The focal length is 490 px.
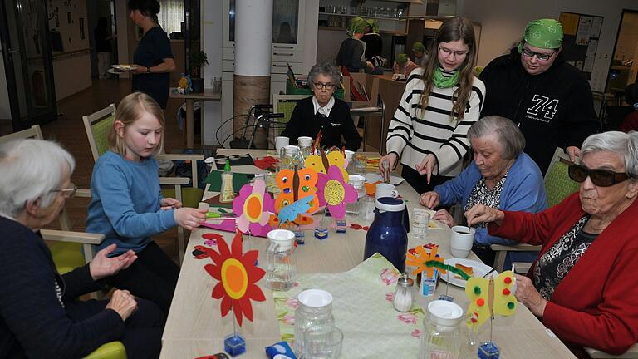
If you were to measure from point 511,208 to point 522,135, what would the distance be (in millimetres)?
328

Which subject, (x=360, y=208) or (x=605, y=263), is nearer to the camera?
(x=605, y=263)

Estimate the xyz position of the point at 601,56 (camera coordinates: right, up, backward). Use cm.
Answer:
(480, 208, -827)

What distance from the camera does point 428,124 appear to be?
8.89ft

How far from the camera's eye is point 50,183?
1.31 meters

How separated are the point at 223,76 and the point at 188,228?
4406mm

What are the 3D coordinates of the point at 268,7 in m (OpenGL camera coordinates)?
(-0.50, 1.70, -4.79)

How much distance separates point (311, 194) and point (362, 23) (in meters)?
5.75

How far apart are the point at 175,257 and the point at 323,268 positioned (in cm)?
198

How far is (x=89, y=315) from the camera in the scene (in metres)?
1.64

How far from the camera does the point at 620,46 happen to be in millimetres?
8508

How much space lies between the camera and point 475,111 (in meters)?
2.61

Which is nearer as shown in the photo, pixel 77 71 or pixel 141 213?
pixel 141 213

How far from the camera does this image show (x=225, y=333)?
1.28m

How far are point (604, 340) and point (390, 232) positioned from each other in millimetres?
688

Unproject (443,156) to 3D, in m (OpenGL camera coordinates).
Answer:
(0.65, 0.12, -2.56)

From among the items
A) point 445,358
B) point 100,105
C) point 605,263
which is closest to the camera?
point 445,358

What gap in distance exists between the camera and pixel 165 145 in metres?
6.36

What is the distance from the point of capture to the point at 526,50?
8.53 ft

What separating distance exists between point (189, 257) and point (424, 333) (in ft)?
2.82

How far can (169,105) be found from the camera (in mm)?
9422

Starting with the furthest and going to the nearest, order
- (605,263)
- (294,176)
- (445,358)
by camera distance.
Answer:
1. (294,176)
2. (605,263)
3. (445,358)

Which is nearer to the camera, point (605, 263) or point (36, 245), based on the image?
point (36, 245)
